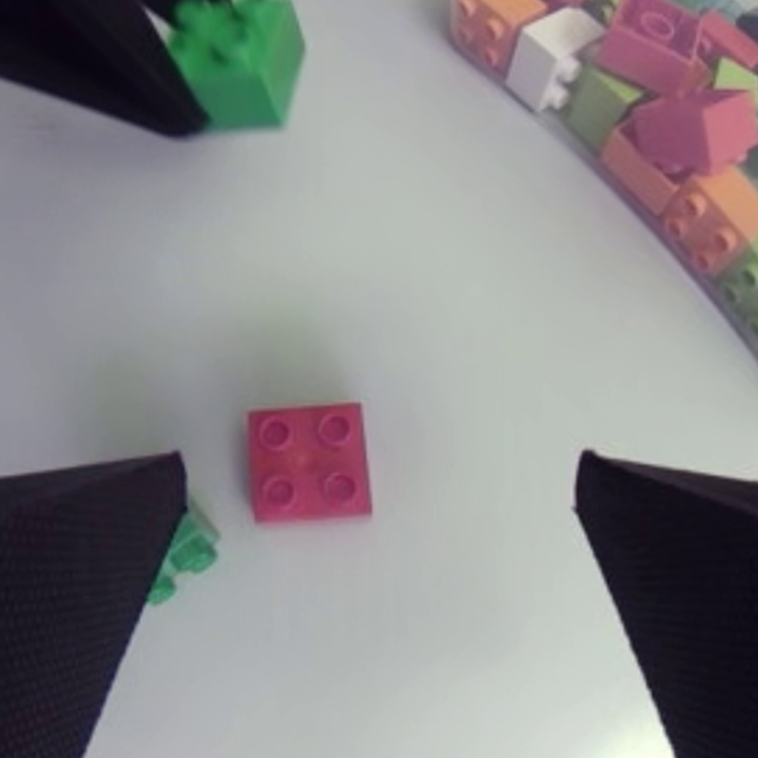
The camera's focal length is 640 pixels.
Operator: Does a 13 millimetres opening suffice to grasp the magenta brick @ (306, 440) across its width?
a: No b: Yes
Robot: a: No
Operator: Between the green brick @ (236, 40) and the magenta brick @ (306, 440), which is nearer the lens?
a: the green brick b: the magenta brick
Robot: a: the green brick
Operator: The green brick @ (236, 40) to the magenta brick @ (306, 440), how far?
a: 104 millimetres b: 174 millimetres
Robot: a: 104 millimetres
